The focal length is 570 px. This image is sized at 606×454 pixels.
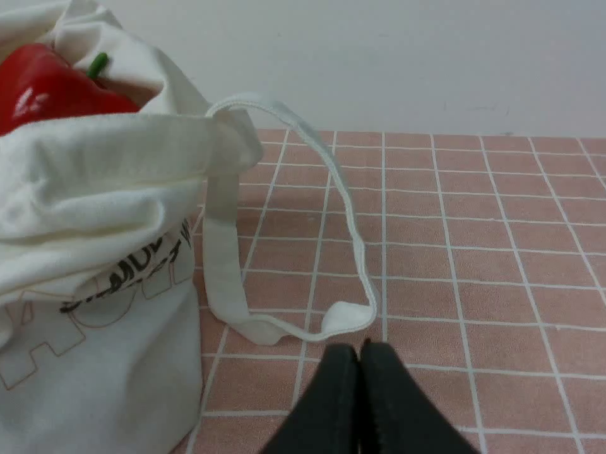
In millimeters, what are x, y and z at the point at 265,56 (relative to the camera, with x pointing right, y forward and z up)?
(-35, 540, 159)

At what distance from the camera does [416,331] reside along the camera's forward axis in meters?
0.344

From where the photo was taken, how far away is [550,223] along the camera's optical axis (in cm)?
43.5

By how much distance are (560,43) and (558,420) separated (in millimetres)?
355

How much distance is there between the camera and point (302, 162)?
1.716 ft

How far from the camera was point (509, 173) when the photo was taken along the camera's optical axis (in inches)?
19.61

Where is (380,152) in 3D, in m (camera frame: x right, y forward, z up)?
(0.074, 0.538, 0.071)

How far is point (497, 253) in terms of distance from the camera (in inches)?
15.93

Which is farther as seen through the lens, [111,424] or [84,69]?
[84,69]

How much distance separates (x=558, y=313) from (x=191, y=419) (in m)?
0.229

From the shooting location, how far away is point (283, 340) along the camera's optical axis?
342mm

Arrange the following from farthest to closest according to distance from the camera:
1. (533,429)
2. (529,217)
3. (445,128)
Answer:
(445,128) > (529,217) > (533,429)

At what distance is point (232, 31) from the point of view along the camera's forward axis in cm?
52.9

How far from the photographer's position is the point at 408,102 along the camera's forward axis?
0.553m

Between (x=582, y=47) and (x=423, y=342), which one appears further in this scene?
(x=582, y=47)

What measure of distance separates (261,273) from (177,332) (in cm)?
11.1

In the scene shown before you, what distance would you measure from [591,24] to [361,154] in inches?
9.04

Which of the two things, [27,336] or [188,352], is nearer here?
[27,336]

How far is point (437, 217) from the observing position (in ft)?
1.461

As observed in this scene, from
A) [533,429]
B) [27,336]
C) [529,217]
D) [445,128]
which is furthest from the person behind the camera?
[445,128]

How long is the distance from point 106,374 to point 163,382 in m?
0.040

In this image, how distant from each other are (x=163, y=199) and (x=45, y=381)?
0.081 metres

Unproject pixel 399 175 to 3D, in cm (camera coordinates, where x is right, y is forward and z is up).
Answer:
(8.5, 50.1, 4.5)
